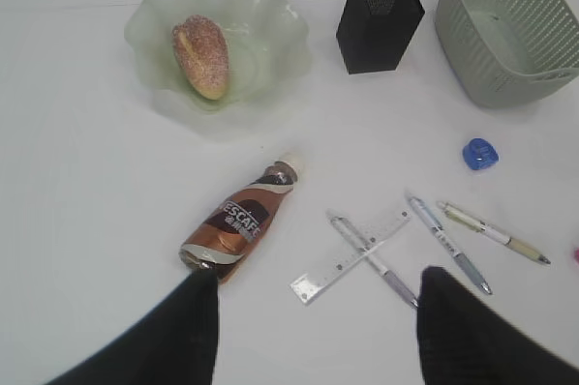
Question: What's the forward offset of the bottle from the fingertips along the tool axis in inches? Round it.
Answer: Approx. 12 inches

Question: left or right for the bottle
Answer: Left

